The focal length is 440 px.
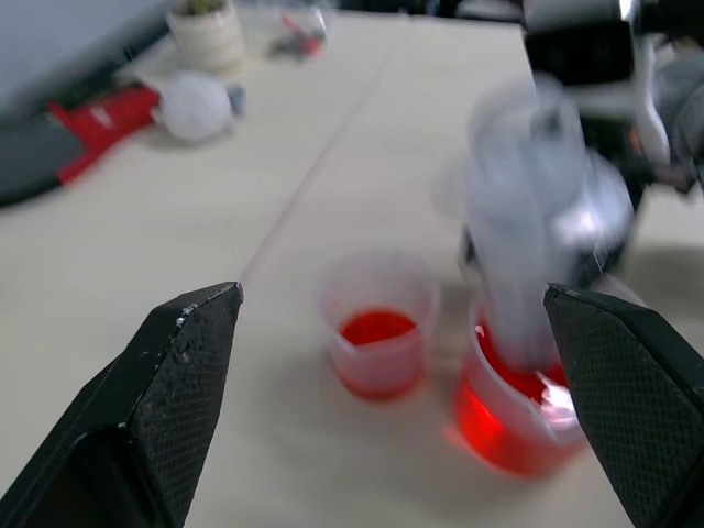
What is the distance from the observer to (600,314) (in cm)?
7.9

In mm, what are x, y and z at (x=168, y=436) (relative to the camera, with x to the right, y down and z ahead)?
(-27, 25, 65)

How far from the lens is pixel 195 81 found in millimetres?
486

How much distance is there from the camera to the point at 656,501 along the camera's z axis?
0.064 metres

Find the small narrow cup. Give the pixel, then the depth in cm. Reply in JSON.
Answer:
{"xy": [380, 330], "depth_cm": 30.8}

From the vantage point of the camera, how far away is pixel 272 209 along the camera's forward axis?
436mm

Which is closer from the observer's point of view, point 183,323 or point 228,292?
point 183,323

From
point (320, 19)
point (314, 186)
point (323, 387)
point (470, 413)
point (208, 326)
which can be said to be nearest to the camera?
point (208, 326)

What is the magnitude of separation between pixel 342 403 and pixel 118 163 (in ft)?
1.306

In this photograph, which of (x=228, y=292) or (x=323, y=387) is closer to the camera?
(x=228, y=292)

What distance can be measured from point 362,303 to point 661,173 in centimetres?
19.8

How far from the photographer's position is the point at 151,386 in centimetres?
6.1

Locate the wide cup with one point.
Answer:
(517, 417)

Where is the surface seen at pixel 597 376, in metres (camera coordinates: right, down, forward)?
(0.046, 0.020, 0.080)

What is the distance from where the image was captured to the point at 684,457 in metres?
0.060

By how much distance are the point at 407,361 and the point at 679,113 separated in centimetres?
21.1

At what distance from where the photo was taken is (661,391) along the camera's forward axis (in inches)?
2.47

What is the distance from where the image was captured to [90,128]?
1.733 feet

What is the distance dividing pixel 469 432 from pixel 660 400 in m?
0.209
